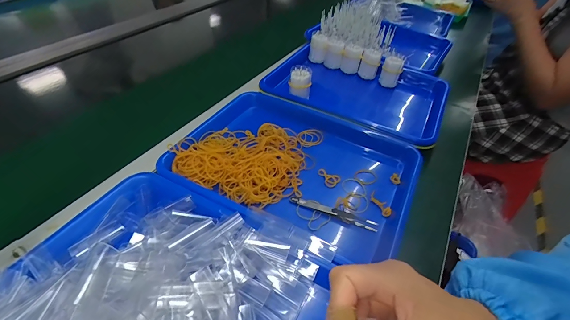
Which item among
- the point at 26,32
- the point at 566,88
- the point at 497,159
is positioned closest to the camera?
the point at 566,88

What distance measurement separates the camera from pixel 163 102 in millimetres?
952

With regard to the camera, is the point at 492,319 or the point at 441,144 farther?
the point at 441,144

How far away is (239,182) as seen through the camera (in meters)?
0.409

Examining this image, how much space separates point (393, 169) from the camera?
0.477 metres

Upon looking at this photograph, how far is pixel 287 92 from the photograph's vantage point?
54.7 centimetres

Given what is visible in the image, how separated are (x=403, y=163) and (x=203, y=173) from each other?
0.300 m

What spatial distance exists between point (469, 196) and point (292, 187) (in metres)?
0.734

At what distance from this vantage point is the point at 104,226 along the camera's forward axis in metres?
0.346

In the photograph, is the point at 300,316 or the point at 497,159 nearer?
the point at 300,316

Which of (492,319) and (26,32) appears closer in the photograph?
(492,319)

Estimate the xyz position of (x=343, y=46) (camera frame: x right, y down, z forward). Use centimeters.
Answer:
(12.3, -24.0, 63.7)

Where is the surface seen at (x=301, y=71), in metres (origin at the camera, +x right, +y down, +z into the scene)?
(0.029, -0.153, 0.519)

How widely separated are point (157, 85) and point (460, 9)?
112.0 cm

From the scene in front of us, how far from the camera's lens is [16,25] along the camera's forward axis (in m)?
1.865

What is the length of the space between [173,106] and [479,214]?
100.0 centimetres

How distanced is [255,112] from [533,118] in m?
0.792

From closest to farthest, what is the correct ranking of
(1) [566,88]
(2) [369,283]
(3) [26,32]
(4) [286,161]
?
(2) [369,283] → (4) [286,161] → (1) [566,88] → (3) [26,32]

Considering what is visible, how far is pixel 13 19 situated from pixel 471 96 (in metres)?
2.496

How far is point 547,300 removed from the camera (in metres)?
0.213

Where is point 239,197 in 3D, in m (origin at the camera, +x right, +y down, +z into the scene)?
(-0.061, 0.050, 0.403)

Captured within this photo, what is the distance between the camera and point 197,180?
1.311 ft

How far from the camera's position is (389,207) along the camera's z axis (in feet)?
1.342
